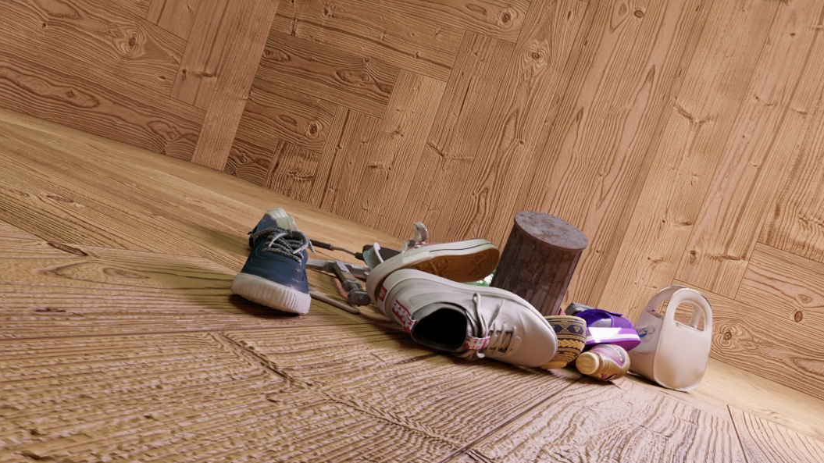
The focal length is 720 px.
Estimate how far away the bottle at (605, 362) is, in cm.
114.6
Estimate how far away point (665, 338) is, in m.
1.375
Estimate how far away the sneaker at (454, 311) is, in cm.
93.4
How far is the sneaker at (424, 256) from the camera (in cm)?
103.5
